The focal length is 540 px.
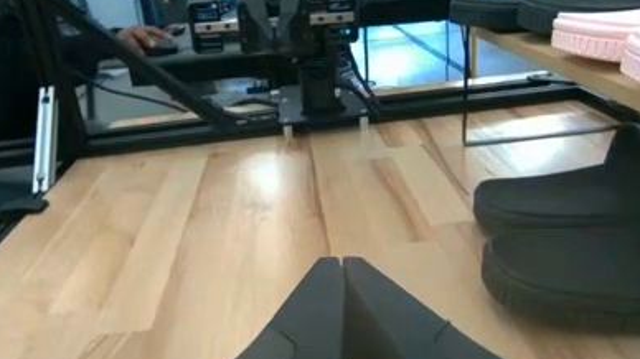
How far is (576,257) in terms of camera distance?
0.362 m

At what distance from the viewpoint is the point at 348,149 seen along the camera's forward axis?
68.2 cm

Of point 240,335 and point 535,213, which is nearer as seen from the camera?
point 240,335

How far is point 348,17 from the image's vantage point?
1.919 ft

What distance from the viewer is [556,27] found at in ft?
1.227

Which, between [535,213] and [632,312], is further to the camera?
[535,213]

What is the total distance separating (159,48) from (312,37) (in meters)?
0.258

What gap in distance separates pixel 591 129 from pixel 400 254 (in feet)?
1.196

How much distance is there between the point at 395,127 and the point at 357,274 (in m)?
0.663

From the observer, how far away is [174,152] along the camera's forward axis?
0.744 meters

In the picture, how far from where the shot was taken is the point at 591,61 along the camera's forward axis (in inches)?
14.72

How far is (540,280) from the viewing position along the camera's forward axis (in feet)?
1.119

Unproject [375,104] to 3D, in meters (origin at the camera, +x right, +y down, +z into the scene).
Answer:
(0.079, -0.108, 0.776)

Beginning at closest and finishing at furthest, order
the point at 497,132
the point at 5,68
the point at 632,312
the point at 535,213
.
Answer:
1. the point at 632,312
2. the point at 535,213
3. the point at 497,132
4. the point at 5,68

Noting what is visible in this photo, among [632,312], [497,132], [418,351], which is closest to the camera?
[418,351]

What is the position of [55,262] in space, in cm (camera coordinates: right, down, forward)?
(-24.7, 7.8, 48.6)

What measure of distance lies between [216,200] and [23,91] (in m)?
0.429

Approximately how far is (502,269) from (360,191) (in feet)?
0.735

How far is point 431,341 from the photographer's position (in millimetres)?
70

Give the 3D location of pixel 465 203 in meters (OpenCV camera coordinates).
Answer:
(0.139, 0.023, 0.517)

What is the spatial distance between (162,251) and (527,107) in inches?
21.32

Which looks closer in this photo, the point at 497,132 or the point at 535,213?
the point at 535,213

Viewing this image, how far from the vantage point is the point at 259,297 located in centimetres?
40.7
